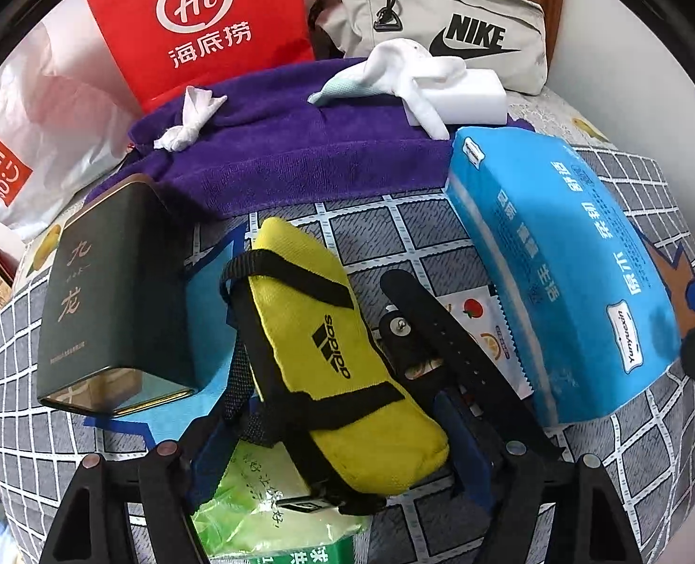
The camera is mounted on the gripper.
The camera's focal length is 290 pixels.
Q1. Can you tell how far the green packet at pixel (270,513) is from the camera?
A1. Looks like 7.5 cm.

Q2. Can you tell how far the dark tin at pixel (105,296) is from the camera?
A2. Looks like 8.9 cm.

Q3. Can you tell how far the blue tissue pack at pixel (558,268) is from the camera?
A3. Looks like 9.2 cm.

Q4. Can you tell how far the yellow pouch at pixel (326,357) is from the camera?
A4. Looks like 9.2 cm.

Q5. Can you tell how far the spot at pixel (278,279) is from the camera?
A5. Looks like 9.4 cm.

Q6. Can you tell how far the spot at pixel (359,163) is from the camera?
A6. Looks like 16.2 cm.

